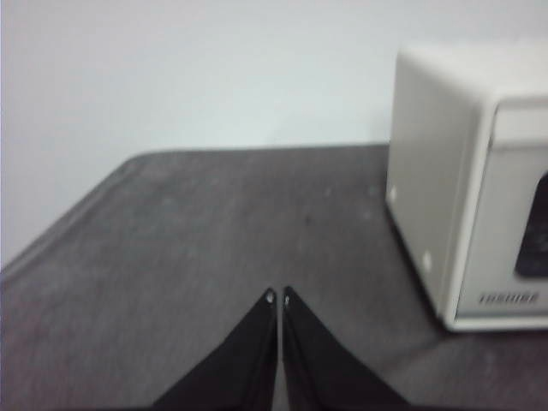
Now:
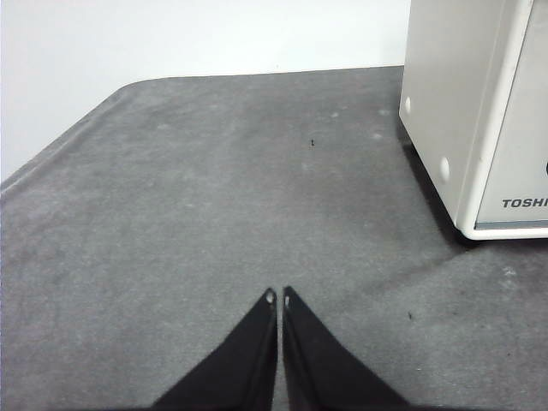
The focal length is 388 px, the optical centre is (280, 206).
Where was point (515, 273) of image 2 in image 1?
[494, 361]
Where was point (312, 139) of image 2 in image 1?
[307, 217]
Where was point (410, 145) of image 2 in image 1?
[397, 228]
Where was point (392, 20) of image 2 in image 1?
[378, 106]
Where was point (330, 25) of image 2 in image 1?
[322, 108]
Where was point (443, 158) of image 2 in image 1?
[426, 251]
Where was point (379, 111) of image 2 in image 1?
[368, 190]
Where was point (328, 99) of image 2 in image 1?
[321, 176]
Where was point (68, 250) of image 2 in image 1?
[78, 330]
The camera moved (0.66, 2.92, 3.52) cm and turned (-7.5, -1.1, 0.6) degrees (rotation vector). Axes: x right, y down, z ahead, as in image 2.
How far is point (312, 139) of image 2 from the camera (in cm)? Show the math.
Same point in image 1: (307, 217)
Lens distortion: small
Without the rotation = (307, 217) rotated by (7.5, 1.1, -0.6) degrees = (315, 166)
Parallax in y = 166 - 139 = 27 px
Pixels from centre = 166 - 206 = -40 px
Depth = (focal length · move down - pixels from centre · move ahead) / parallax = (388 · 2.92 - (-40) · 3.52) / 27 = (1132.96 - (-140.8)) / 27 = 1273.76 / 27 = 47.2 cm
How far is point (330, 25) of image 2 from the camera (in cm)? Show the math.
Same point in image 1: (322, 108)
Lens distortion: small
Without the rotation = (322, 108) rotated by (7.5, 1.1, -0.6) degrees = (330, 51)
Parallax in y = 51 - 25 = 26 px
Pixels from centre = 51 - 206 = -155 px
Depth = (focal length · move down - pixels from centre · move ahead) / parallax = (388 · 2.92 - (-155) · 3.52) / 26 = (1132.96 - (-545.6)) / 26 = 1678.56 / 26 = 64.6 cm
